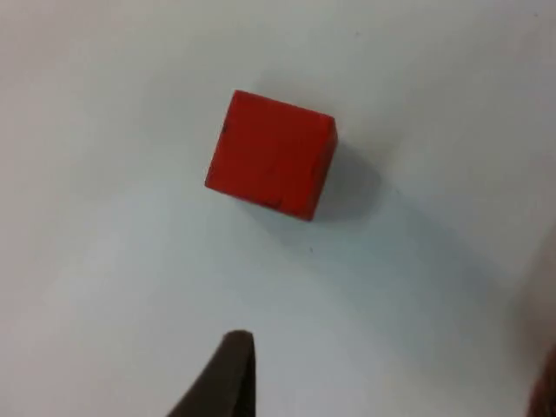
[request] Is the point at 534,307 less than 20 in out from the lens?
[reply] yes
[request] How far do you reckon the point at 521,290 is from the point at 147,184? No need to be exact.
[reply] 8 in
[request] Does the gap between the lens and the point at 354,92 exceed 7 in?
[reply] yes
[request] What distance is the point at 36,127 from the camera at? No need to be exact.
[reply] 12 in
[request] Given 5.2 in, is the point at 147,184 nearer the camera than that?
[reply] no
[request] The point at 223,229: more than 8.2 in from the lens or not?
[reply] yes
